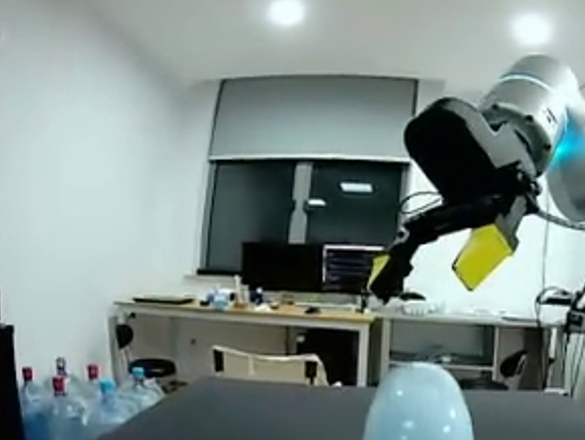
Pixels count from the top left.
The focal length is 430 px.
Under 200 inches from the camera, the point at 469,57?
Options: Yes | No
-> Yes
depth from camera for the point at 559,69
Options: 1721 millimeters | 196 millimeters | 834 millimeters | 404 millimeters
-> 404 millimeters
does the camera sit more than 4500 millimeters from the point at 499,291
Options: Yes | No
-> No
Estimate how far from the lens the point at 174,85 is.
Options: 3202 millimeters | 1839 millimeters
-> 3202 millimeters
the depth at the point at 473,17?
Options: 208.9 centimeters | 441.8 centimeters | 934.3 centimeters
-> 208.9 centimeters
